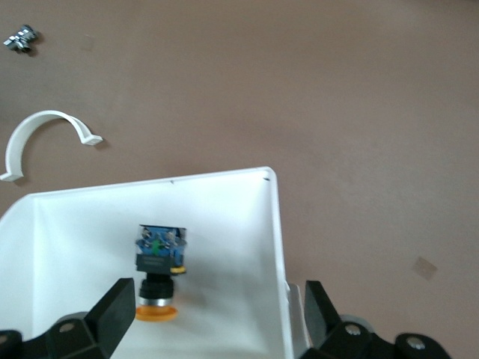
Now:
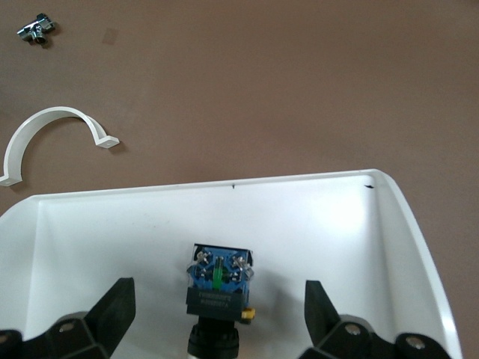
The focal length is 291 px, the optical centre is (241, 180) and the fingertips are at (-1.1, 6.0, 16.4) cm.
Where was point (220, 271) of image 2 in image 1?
[157, 242]
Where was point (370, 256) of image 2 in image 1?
[261, 230]
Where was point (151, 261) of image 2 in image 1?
[118, 238]
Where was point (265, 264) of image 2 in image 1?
[195, 236]
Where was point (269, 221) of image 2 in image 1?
[198, 206]
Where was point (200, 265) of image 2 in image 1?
[144, 239]
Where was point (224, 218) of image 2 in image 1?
[166, 205]
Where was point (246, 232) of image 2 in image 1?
[182, 215]
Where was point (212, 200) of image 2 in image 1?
[158, 192]
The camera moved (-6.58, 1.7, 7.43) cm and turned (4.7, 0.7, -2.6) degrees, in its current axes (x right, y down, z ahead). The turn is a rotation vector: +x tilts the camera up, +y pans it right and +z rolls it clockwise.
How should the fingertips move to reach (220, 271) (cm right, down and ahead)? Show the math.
Match in image 1: (157, 242)
Lens distortion: small
Without the rotation = (157, 242) rotated by (-4.7, -0.7, 2.6) degrees = (148, 264)
Parallax in x = 148 - 220 = -72 px
Pixels from centre = 148 - 241 = -93 px
Depth = (focal length * move right - pixels from centre * move ahead) / parallax = (291 * (-6.58) - (-93) * 7.43) / (-72) = (-1914.78 - (-690.99)) / (-72) = -1223.79 / (-72) = 17.0 cm
Right of the camera = (x - centre x) * depth / focal length = (220 - 241) * 17.0 / 291 = -1.2 cm
Down from the camera = (y - centre y) * depth / focal length = (271 - 180) * 17.0 / 291 = 5.3 cm
From the fingertips = (right, down, depth) - fingertips = (-1.2, 5.3, 17.0) - (-1.1, 6.0, 16.4) = (-0.1, -0.7, 0.6) cm
Would closing now pinch that exact spot? maybe
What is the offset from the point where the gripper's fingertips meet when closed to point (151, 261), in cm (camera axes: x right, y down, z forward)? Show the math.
Match in image 1: (118, 238)
Lens distortion: small
Without the rotation = (118, 238) rotated by (-4.7, -0.7, 2.6) degrees = (108, 258)
Parallax in x = 108 - 151 = -43 px
Pixels from centre = 108 - 241 = -133 px
Depth = (focal length * move right - pixels from centre * move ahead) / parallax = (291 * (-6.58) - (-133) * 7.43) / (-43) = (-1914.78 - (-988.19)) / (-43) = -926.59 / (-43) = 21.5 cm
Right of the camera = (x - centre x) * depth / focal length = (151 - 241) * 21.5 / 291 = -6.6 cm
Down from the camera = (y - centre y) * depth / focal length = (261 - 180) * 21.5 / 291 = 6.0 cm
From the fingertips = (right, down, depth) - fingertips = (-6.6, 6.0, 21.5) - (-1.1, 6.0, 16.4) = (-5.5, 0.0, 5.1) cm
Would closing now pinch that exact spot? no
